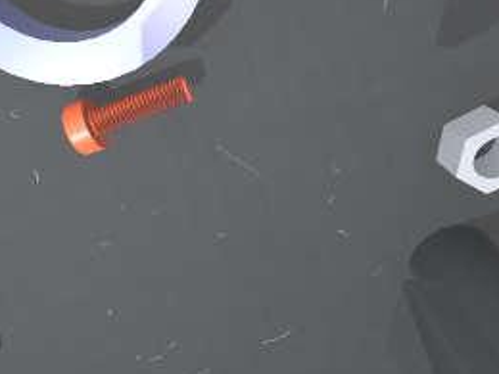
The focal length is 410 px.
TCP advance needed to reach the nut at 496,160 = 10.4 cm
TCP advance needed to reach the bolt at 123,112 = 9.4 cm
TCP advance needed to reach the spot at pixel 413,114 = 11.2 cm
